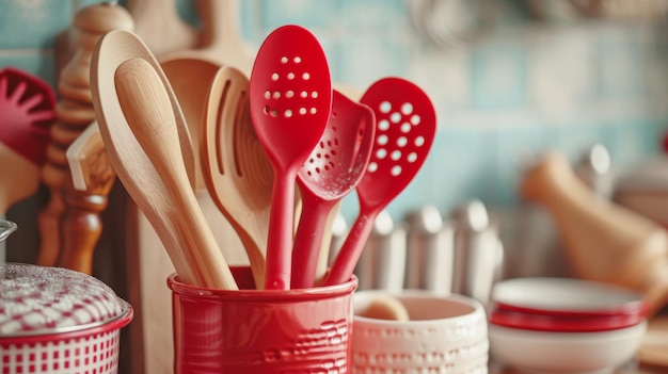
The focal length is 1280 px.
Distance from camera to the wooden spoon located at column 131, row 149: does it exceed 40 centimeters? yes
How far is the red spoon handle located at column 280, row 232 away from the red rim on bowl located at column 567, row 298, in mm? 587 millimeters
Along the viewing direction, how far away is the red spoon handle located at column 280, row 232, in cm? 94.7 centimeters
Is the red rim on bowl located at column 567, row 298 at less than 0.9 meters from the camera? no
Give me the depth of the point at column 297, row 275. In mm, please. 986 millimeters
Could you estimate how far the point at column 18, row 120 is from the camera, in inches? 42.6 inches
